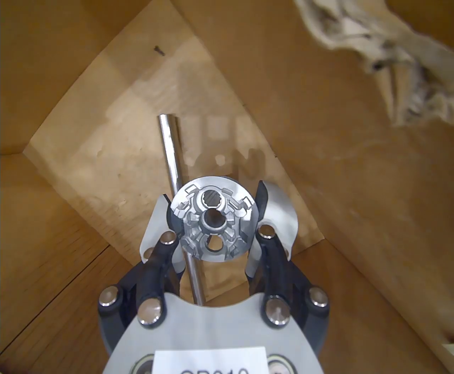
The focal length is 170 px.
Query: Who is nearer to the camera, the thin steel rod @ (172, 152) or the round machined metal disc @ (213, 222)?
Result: the round machined metal disc
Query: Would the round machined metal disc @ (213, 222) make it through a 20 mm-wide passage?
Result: no
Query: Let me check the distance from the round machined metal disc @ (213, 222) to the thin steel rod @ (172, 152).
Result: Somewhere around 0.087 m.
